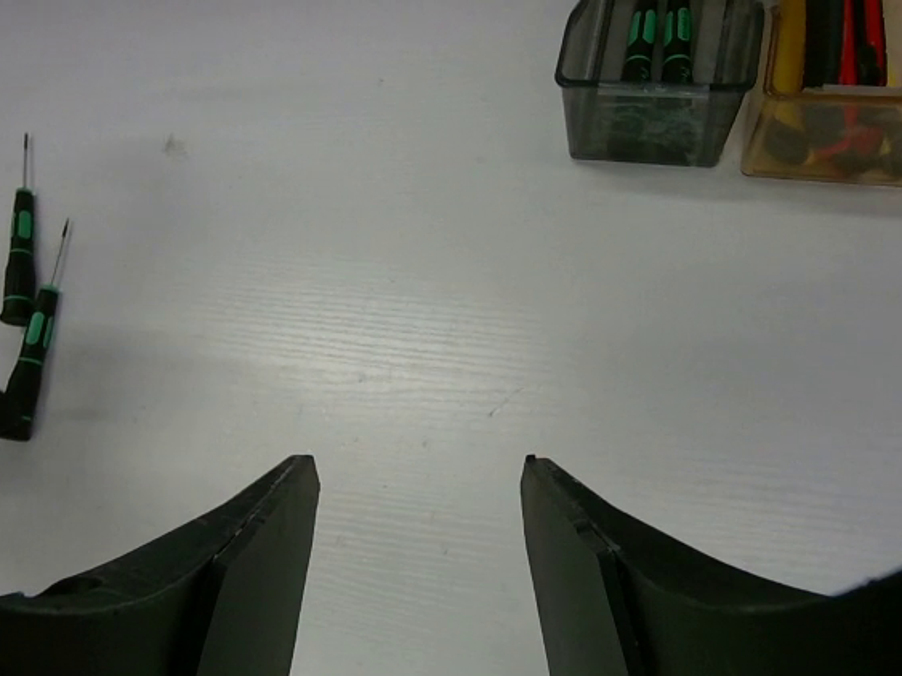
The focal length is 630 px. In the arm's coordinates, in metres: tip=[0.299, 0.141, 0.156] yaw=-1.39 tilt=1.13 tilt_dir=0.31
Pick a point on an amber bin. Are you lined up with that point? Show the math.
Amber bin: at (846, 104)
Spot straight below the gripper: (506, 510)
Error right in the picture ≈ 0.148 m
Error up in the picture ≈ 0.151 m
Picture right, in the arm's axes = (cos(yaw), sin(yaw)) = (cos(-1.39), sin(-1.39)) = (0.180, -0.984)
Picture up, in the arm's axes = (-sin(yaw), cos(yaw)) = (0.984, 0.180)
Move = error right · picture right + error up · picture up = 0.148 · (0.180, -0.984) + 0.151 · (0.984, 0.180) = (0.175, -0.118) m
New position = tip + move = (0.299, 0.141) + (0.175, -0.118) = (0.474, 0.023) m
Length of the move = √(0.175² + (-0.118)²) = 0.211 m
Lined up (within 0.02 m)? 0.211 ≥ 0.02, so no
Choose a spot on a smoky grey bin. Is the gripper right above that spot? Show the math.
Smoky grey bin: at (657, 87)
Spot straight below the gripper: (506, 510)
Error right in the picture ≈ 0.077 m
Error up in the picture ≈ 0.168 m
Picture right, in the arm's axes = (cos(yaw), sin(yaw)) = (cos(-1.39), sin(-1.39)) = (0.180, -0.984)
Picture up, in the arm's axes = (-sin(yaw), cos(yaw)) = (0.984, 0.180)
Move = error right · picture right + error up · picture up = 0.077 · (0.180, -0.984) + 0.168 · (0.984, 0.180) = (0.179, -0.046) m
New position = tip + move = (0.299, 0.141) + (0.179, -0.046) = (0.478, 0.095) m
Length of the move = √(0.179² + (-0.046)²) = 0.185 m
Lined up (within 0.02 m)? 0.185 ≥ 0.02, so no
